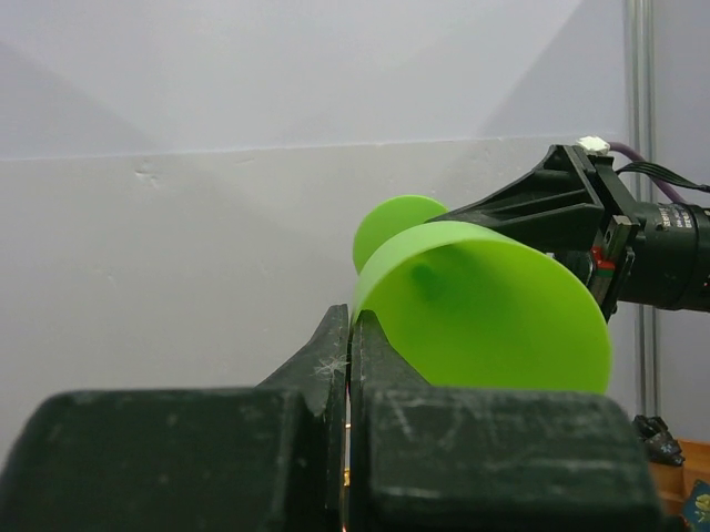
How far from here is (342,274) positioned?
640mm

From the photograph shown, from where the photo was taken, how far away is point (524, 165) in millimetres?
730

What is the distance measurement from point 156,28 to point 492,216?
0.524 metres

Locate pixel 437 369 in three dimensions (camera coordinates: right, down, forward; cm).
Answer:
(3.1, 3.8, 16.4)

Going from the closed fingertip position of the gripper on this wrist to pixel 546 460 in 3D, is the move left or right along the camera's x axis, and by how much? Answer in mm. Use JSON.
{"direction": "right", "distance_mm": 16}

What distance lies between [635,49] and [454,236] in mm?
885

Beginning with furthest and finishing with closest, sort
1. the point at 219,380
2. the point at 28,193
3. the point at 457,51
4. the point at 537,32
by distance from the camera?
the point at 537,32 → the point at 457,51 → the point at 219,380 → the point at 28,193

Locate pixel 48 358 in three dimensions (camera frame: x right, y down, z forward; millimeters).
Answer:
(-372, 109, 521)

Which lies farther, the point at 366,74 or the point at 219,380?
the point at 366,74

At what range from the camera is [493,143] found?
70.8 centimetres

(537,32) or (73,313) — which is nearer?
(73,313)

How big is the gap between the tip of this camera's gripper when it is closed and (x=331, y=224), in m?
0.488

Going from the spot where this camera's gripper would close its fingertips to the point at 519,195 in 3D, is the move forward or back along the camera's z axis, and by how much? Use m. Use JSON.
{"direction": "forward", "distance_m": 0.090}

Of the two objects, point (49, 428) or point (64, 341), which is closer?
point (49, 428)

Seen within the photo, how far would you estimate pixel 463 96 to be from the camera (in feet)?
2.247

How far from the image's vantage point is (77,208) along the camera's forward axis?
1.709 ft

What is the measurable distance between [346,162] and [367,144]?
43 mm

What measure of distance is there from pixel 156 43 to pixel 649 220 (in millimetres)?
571

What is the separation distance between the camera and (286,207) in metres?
0.606

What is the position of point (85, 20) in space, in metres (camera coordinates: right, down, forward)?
(-0.321, -0.295, 0.511)

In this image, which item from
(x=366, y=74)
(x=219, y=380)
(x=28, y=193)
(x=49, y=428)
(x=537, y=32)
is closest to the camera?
(x=49, y=428)

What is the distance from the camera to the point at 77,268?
20.67 inches

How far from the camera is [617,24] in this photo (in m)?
0.775

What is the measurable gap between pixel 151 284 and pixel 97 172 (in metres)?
0.151

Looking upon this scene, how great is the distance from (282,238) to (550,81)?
534mm

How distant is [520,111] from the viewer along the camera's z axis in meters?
0.721

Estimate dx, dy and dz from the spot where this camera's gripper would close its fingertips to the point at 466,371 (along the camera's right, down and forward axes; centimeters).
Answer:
(4.4, 2.2, 1.2)
